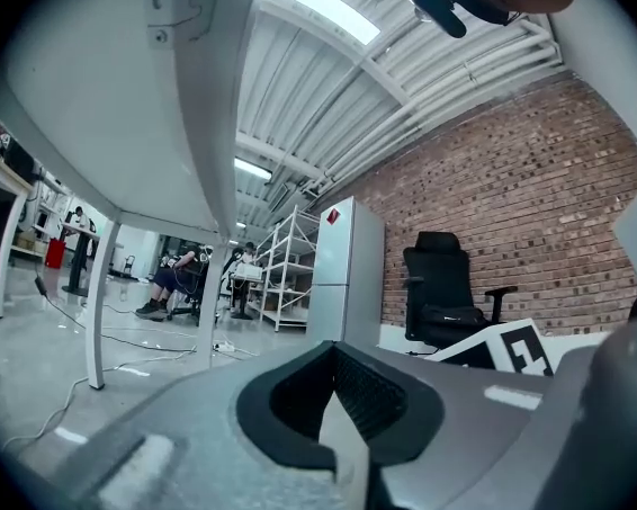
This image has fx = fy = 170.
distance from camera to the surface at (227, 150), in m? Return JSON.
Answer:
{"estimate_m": 0.23}
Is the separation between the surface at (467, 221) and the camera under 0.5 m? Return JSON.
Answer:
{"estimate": false}
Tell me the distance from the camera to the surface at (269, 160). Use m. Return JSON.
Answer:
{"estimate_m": 2.90}
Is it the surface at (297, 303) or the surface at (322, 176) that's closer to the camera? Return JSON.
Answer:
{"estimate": "surface at (322, 176)"}
